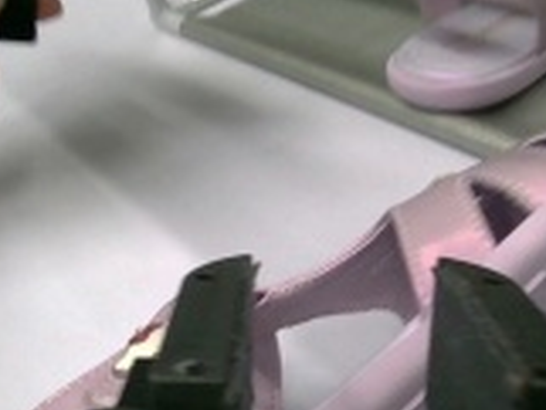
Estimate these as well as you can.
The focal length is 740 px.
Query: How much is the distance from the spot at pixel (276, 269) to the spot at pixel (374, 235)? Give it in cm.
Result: ~8.6 cm
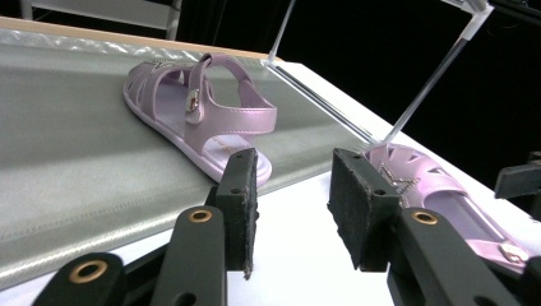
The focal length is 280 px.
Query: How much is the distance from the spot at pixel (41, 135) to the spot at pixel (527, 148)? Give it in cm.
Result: ~134.2 cm
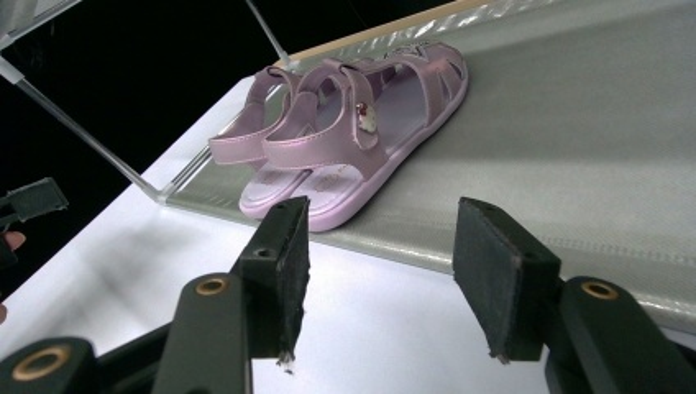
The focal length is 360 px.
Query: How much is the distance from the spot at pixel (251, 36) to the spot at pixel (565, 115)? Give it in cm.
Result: ~126.2 cm
